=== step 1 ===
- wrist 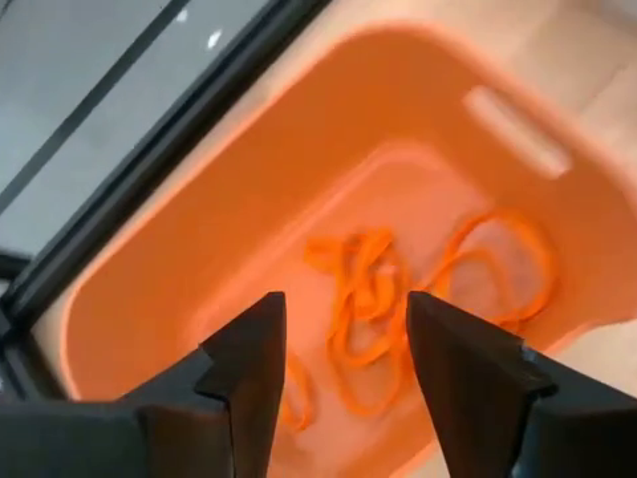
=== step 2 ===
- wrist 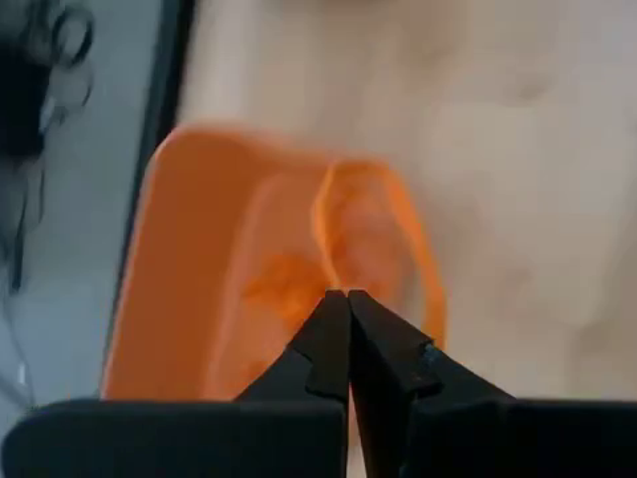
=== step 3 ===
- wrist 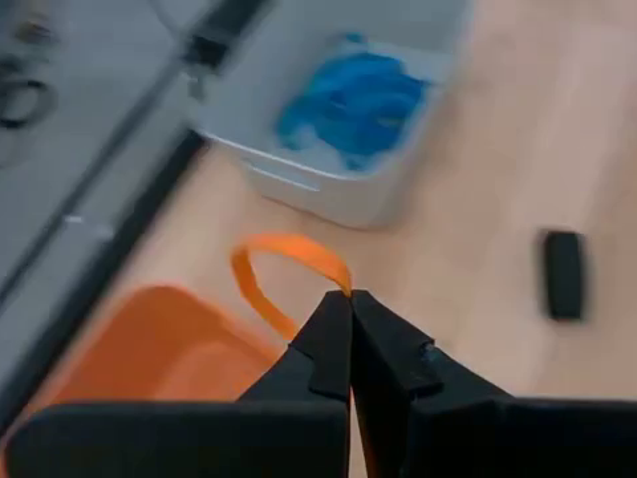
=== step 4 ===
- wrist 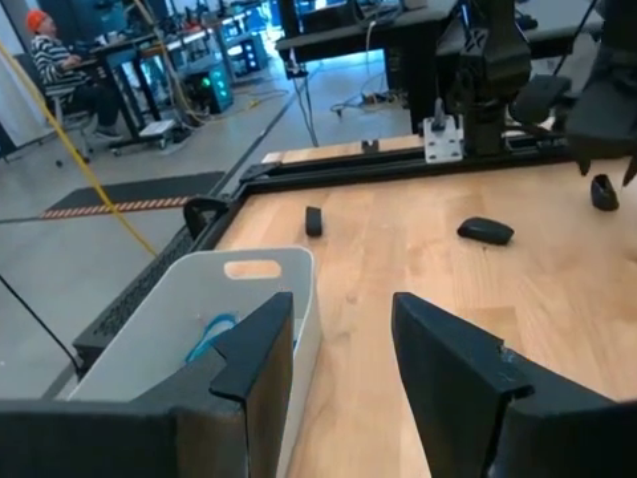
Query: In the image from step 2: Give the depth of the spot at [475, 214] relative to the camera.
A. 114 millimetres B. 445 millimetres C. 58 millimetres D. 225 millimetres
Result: D.
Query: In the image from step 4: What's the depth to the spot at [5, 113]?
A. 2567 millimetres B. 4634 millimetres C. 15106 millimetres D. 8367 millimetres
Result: B.
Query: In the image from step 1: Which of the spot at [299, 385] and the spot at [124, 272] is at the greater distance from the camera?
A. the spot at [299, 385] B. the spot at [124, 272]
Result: A.
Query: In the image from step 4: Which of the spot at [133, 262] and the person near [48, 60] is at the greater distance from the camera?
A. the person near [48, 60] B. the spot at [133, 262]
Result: A.
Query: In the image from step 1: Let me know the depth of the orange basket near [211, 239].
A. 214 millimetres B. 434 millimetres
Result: A.
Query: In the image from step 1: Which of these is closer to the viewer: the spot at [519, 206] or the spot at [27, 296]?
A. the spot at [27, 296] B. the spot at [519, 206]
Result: B.
